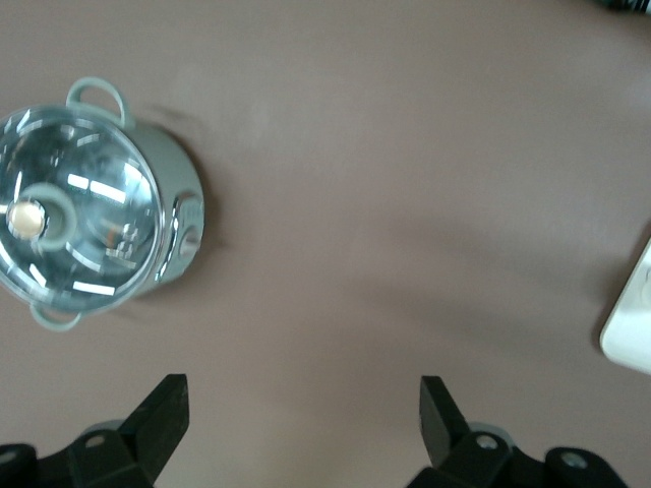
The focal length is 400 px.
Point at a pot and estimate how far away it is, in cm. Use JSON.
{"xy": [103, 195], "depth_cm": 53.7}
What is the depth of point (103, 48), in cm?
54.8
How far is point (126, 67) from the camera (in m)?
0.550
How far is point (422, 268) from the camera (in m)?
0.571
